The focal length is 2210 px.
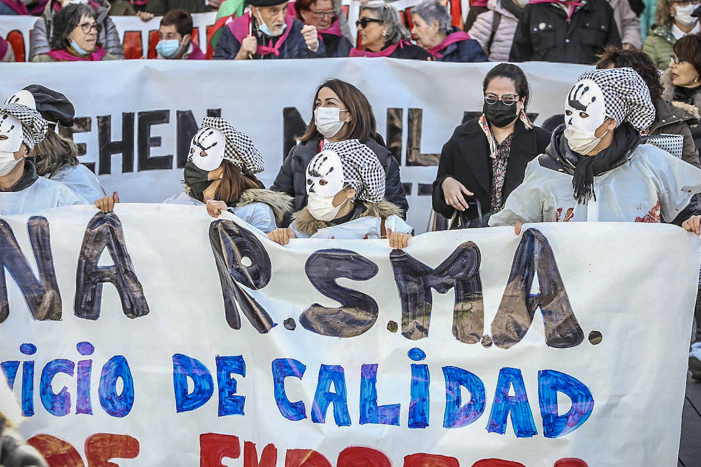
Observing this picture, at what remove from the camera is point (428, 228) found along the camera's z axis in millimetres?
13980

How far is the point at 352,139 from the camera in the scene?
37.8 ft

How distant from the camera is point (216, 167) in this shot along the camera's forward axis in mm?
10424

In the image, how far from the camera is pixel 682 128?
11.1 metres

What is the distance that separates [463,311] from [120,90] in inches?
229

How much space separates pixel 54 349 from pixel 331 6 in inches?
290

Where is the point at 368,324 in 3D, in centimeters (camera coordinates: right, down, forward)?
(7, 37, 889)

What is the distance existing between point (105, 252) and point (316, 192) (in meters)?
1.04

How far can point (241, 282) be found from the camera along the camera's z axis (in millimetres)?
9015

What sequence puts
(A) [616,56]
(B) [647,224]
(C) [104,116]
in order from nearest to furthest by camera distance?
1. (B) [647,224]
2. (A) [616,56]
3. (C) [104,116]

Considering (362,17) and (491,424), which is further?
(362,17)

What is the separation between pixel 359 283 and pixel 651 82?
8.06ft

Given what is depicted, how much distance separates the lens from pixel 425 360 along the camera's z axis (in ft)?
28.9

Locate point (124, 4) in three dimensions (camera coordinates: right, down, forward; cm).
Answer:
(-193, -196, 1888)

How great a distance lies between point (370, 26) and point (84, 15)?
1.92 metres

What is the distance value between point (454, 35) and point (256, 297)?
6244 millimetres

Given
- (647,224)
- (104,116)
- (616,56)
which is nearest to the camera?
(647,224)

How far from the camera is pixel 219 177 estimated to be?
34.5ft

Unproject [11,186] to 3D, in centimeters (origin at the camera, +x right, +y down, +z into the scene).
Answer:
(-157, -22, 1022)

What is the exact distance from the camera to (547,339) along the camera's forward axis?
8649 millimetres

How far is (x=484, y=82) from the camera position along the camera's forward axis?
1123 cm

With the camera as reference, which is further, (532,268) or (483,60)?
(483,60)
